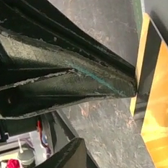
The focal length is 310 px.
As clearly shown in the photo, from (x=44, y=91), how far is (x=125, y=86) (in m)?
0.049

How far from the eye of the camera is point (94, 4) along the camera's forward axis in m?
0.230

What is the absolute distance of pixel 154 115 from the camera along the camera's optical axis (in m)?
0.158

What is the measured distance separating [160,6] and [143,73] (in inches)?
1.51

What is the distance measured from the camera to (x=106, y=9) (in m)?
0.211

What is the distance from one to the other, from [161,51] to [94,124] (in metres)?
0.172

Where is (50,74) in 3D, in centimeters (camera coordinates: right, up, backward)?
(-1.6, 0.5, -17.0)

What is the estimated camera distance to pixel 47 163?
0.111 m

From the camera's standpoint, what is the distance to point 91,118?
0.980ft

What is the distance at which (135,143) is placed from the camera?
0.207m

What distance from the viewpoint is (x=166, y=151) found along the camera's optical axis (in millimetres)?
157

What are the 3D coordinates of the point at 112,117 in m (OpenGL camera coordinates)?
(0.023, -0.027, -0.242)

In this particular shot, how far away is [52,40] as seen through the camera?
16.0cm

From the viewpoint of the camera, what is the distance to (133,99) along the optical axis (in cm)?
18.1

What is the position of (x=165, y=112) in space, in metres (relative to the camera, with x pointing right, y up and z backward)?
(0.039, -0.013, -0.145)
